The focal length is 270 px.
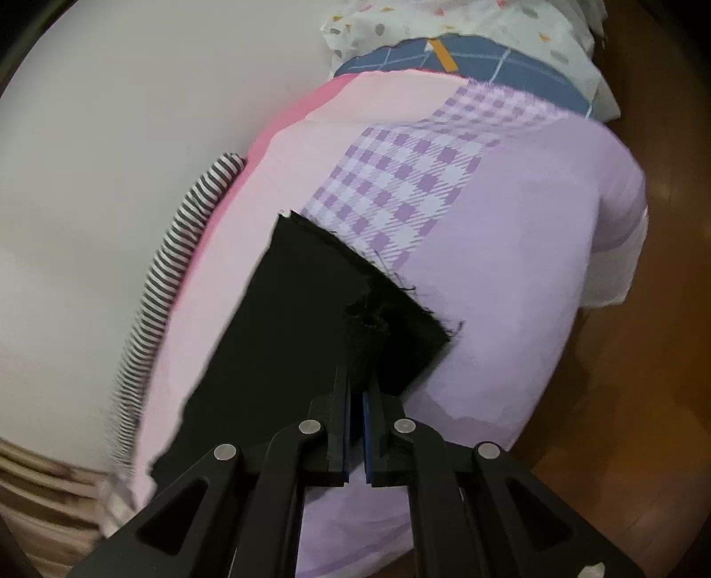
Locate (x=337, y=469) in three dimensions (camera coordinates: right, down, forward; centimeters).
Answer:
(-0.4, 4.5, 6.2)

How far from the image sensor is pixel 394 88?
29.4 cm

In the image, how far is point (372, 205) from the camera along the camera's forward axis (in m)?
0.190

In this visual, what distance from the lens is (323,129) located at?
0.979 feet

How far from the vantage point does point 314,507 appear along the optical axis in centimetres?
13.6

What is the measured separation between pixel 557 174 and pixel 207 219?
567mm

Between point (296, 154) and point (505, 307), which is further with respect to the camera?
point (296, 154)

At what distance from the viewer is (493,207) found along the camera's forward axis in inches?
5.05

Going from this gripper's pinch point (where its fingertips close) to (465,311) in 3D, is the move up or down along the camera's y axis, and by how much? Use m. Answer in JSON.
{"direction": "up", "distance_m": 0.032}

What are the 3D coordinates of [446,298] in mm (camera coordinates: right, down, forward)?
(47, -2, 132)

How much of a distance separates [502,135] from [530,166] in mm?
43

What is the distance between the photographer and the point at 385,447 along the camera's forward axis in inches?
2.77

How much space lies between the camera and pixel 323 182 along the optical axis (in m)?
0.246

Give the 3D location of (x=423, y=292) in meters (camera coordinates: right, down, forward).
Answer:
(0.037, -0.005, 0.141)

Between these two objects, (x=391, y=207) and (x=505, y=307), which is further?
(x=391, y=207)

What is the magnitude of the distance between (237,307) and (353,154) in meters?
0.188

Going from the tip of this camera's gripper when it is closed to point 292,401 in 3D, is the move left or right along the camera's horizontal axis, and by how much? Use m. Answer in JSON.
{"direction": "left", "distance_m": 0.041}

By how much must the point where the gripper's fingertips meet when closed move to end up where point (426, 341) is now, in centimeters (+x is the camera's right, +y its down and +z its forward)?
(3.4, -1.7, -0.3)

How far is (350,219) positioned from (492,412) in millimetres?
161

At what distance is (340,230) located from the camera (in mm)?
203

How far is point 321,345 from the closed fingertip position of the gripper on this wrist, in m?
0.043

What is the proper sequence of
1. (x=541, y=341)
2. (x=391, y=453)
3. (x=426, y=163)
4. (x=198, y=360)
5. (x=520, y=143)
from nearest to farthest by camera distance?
1. (x=391, y=453)
2. (x=541, y=341)
3. (x=520, y=143)
4. (x=426, y=163)
5. (x=198, y=360)

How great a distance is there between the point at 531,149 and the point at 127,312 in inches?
33.97

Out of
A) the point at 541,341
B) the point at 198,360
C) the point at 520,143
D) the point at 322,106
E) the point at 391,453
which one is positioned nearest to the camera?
the point at 391,453

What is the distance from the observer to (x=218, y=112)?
461mm

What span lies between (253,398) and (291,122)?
0.441m

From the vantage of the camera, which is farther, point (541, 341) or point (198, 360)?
point (198, 360)
